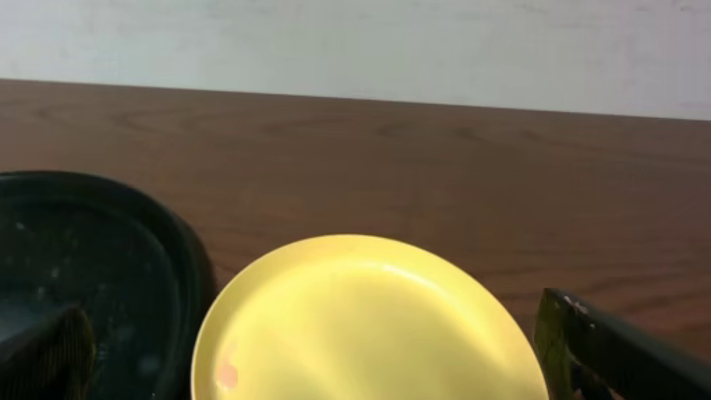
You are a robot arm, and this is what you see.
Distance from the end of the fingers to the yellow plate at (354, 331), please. 19.6cm
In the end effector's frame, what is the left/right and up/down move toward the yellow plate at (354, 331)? right 3.3cm, down 13.5cm
